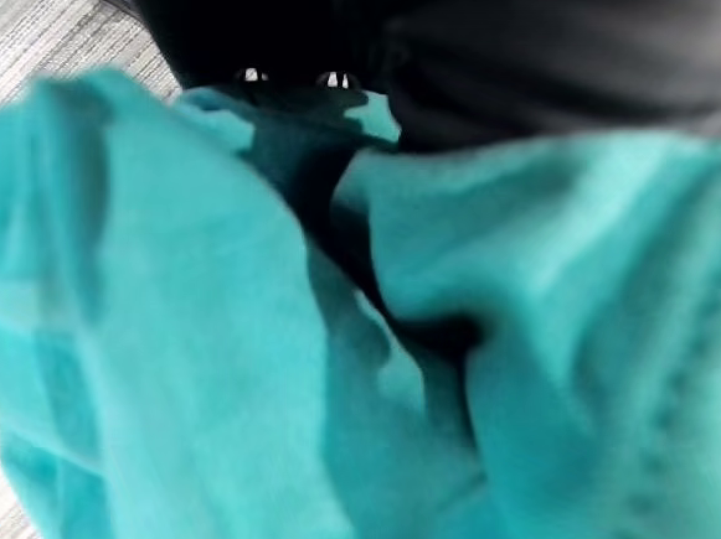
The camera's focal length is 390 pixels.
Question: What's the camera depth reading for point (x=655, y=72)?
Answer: 0.043 m

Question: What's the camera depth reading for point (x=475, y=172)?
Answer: 0.053 m

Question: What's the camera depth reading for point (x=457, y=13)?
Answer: 0.045 m

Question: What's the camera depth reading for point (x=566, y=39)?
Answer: 0.042 m

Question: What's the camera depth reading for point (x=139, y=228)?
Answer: 0.055 m

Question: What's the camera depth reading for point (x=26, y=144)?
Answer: 0.056 m

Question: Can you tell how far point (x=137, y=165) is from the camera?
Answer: 0.056 m

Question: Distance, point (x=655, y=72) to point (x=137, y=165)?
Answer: 0.065 m

